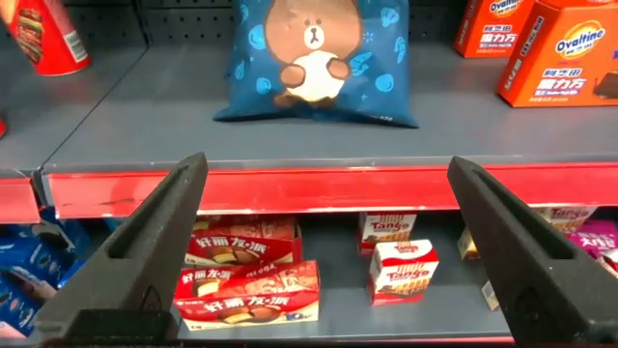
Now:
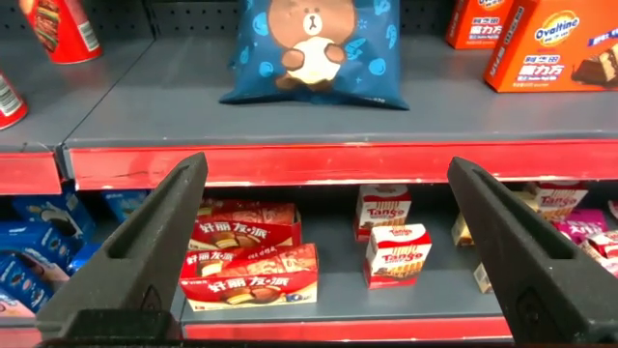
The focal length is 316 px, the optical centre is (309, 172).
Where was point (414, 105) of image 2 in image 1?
[424, 123]
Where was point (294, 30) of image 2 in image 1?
[293, 44]
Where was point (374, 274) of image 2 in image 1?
[378, 291]
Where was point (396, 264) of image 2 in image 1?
[401, 282]
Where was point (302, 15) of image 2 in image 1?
[303, 28]
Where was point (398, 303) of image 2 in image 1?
[403, 321]
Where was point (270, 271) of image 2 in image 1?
[270, 290]
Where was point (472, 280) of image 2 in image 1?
[480, 297]
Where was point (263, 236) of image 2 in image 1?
[262, 251]
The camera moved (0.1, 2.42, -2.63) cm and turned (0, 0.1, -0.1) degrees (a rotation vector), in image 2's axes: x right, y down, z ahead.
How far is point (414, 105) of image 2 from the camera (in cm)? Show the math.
In image 1: (424, 123)
Lens distortion: small
With the camera's turn undone = (424, 123) rotated by (0, -0.1, 0.1) degrees = (423, 123)
Disparity in y = 123 - 105 = 18 px
Pixels from centre = 123 - 172 = -49 px
Depth = (focal length * move down - pixels from centre * move ahead) / disparity = (316 * 2.42 - (-49) * (-2.63)) / 18 = (764.72 - 128.87) / 18 = 635.85 / 18 = 35.3 cm
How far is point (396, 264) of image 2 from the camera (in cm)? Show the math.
In image 1: (401, 282)
Lens distortion: small
With the camera's turn undone = (401, 282) rotated by (0, -0.1, 0.1) degrees = (400, 282)
Disparity in y = 282 - 264 = 18 px
Pixels from centre = 282 - 172 = 110 px
Depth = (focal length * move down - pixels from centre * move ahead) / disparity = (316 * 2.42 - 110 * (-2.63)) / 18 = (764.72 - (-289.3)) / 18 = 1054.02 / 18 = 58.6 cm
